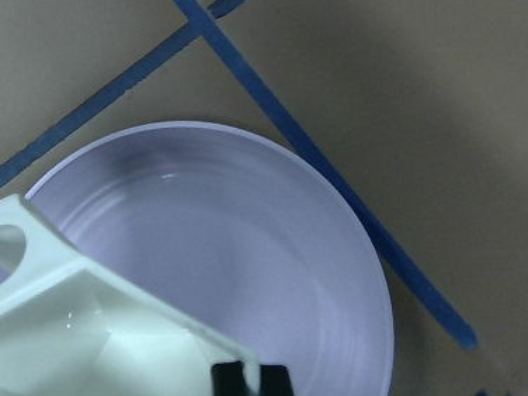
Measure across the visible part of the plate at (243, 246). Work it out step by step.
True span ≈ 17.3 cm
Opposite edges: (106, 137), (392, 363)
Apparent span = √((392 - 106)² + (363 - 137)²) = 365 px
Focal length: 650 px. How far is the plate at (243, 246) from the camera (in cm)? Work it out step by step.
Distance = focal length × true span / apparent span = 650 × 17.3 / 365 = 30.8 cm
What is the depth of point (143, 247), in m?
0.336
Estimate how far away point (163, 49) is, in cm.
35.6
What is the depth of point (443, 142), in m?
0.338
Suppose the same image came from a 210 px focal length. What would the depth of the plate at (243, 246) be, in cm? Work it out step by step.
Distance = focal length × true span / apparent span = 210 × 17.3 / 365 = 10.0 cm
